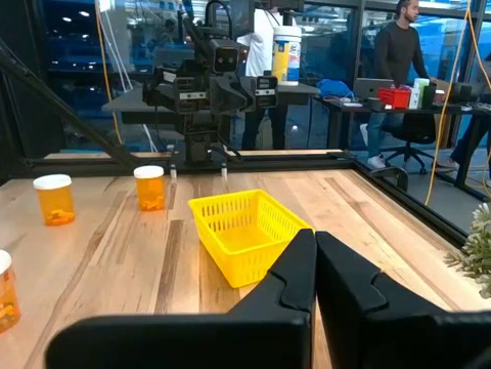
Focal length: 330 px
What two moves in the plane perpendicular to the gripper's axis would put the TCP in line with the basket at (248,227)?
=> The gripper should go 7.2 centimeters to the left and 17.8 centimeters down.
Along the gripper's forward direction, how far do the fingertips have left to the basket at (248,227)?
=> The basket at (248,227): 35.1 centimeters.
